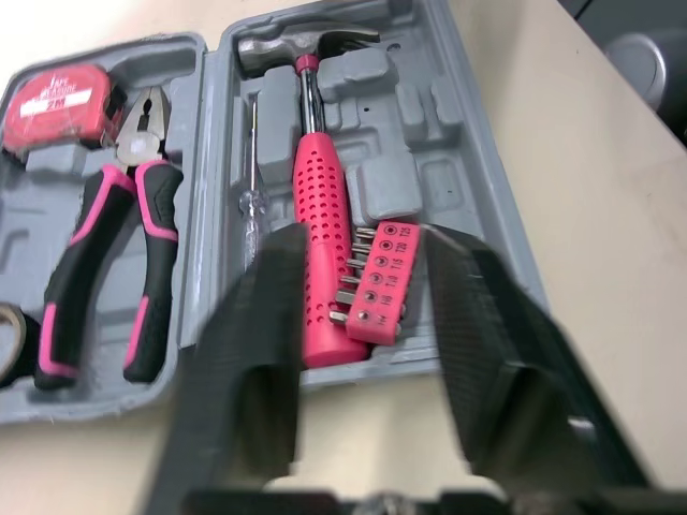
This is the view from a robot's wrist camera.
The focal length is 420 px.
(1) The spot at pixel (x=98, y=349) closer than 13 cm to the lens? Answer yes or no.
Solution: No.
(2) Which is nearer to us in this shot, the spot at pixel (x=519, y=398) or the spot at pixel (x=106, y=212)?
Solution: The spot at pixel (x=519, y=398).
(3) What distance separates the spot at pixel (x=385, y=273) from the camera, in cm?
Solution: Approx. 14.9 cm.
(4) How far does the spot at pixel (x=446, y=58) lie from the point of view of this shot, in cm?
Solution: Approx. 19.3 cm.
